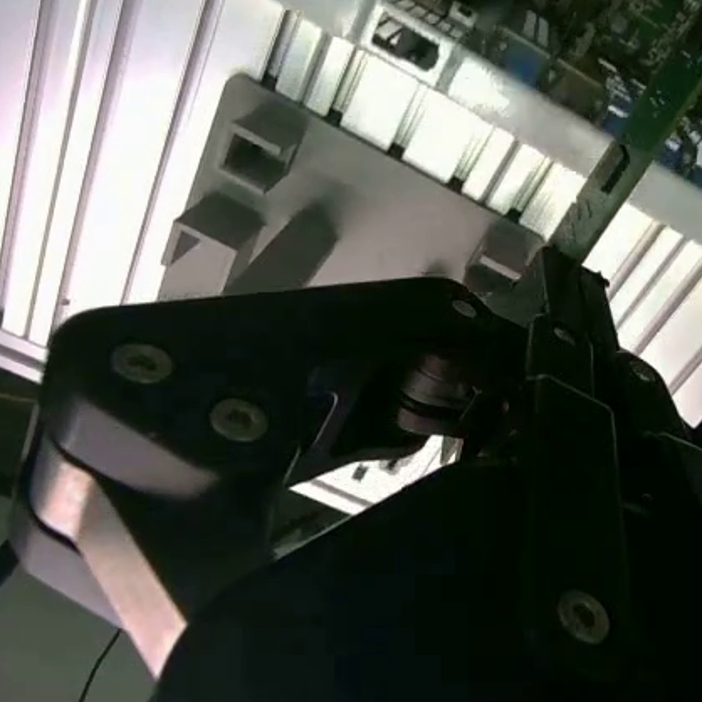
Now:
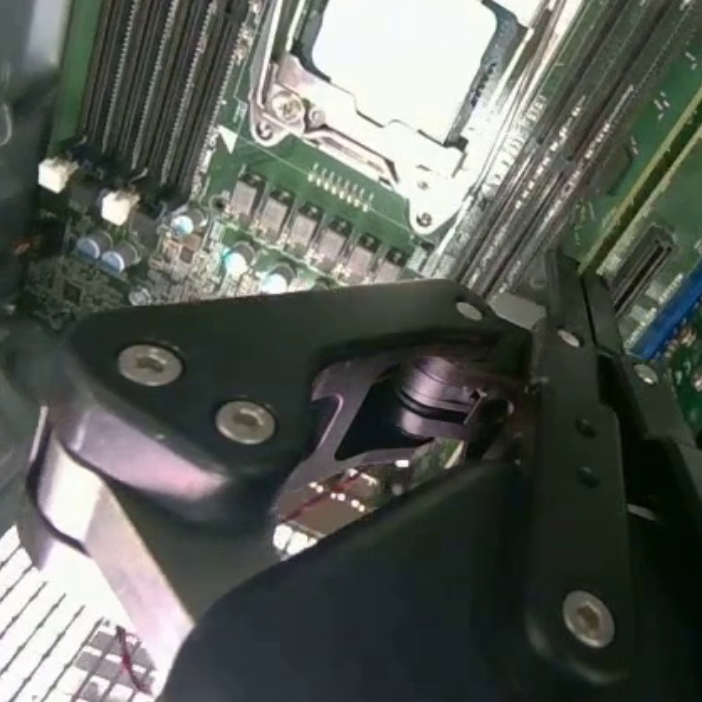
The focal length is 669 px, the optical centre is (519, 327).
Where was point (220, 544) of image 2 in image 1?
on the gripper
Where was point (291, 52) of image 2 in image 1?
out of view
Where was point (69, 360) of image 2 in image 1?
on the gripper
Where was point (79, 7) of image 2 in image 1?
out of view
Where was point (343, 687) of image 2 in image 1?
on the gripper
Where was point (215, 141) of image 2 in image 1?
out of view
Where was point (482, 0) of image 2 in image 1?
out of view
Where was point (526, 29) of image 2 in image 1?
out of view
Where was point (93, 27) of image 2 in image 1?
out of view
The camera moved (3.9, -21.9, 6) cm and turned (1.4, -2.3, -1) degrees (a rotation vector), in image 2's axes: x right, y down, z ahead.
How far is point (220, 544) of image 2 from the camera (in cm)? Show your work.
In image 1: it moves with the camera, so can't triangulate
Depth by eye ≈ 6.9 cm
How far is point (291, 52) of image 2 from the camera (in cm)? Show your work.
In image 1: out of view, so can't triangulate
Depth by eye ≈ 18.9 cm
